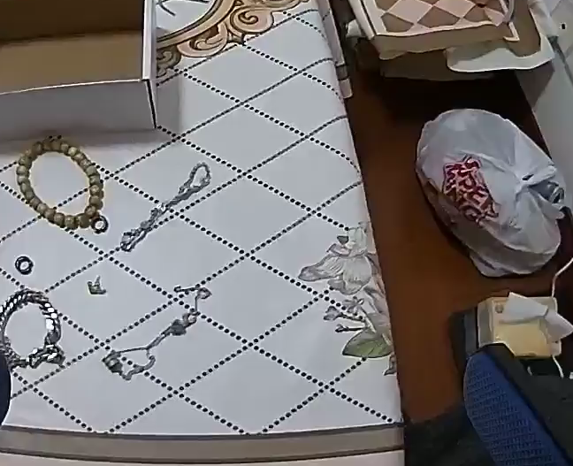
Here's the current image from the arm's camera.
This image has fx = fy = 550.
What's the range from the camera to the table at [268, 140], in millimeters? approximately 447 mm
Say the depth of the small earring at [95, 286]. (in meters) approximately 0.384 m
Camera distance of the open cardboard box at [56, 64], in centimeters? approximately 44.9 cm
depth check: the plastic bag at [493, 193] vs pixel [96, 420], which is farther the plastic bag at [493, 193]
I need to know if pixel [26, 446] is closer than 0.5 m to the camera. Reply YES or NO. YES
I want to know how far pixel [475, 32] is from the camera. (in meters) approximately 0.817 m
